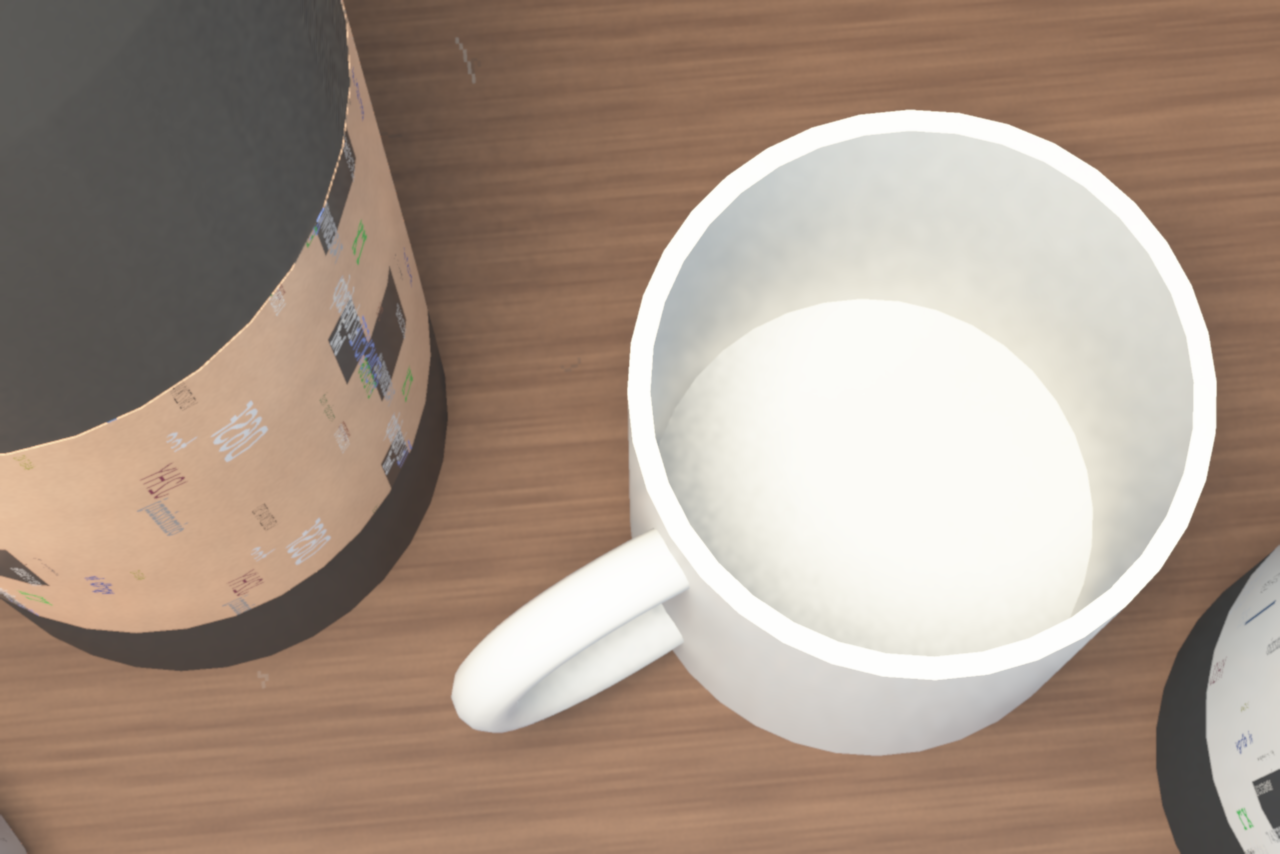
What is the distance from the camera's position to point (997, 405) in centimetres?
44.1

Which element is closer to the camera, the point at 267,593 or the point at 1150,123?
the point at 267,593

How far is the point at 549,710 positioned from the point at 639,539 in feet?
0.162

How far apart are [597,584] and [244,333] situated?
0.287 feet

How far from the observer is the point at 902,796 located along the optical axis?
429 millimetres

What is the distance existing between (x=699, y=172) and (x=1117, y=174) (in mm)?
74

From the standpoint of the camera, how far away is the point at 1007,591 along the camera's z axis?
0.433 metres

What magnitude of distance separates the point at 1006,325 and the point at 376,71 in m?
0.121

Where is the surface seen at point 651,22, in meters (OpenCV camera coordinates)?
(0.002, -0.072, 0.462)

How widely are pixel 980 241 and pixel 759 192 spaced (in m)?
0.051

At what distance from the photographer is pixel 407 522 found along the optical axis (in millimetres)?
427

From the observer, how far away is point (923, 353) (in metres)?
0.443

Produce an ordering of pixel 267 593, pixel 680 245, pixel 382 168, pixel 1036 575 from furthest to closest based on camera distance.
pixel 1036 575, pixel 267 593, pixel 680 245, pixel 382 168

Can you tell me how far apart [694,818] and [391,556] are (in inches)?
2.62

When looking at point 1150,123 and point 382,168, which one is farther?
point 1150,123

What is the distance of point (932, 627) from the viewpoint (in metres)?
0.431

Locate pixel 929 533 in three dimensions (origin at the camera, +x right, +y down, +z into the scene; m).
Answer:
(0.049, 0.018, 0.435)

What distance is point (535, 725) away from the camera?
432 mm

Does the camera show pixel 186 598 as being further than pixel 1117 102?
No

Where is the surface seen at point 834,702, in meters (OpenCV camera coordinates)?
(0.029, 0.040, 0.379)

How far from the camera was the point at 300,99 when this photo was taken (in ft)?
0.870

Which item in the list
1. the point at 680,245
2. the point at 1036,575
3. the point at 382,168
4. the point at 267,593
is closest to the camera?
the point at 382,168

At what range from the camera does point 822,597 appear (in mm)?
433
